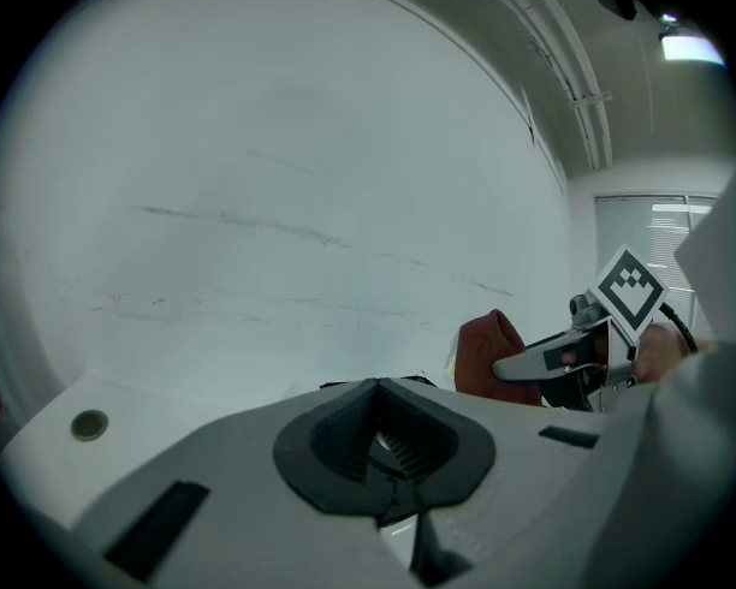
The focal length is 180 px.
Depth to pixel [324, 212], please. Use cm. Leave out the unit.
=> 27.7
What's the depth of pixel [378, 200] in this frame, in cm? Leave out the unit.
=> 31.2
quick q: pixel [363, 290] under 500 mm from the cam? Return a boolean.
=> True
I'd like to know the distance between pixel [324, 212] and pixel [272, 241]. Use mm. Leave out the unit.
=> 94
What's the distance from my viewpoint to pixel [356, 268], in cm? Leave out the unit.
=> 31.4
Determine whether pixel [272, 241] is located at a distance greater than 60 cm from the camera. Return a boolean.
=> False
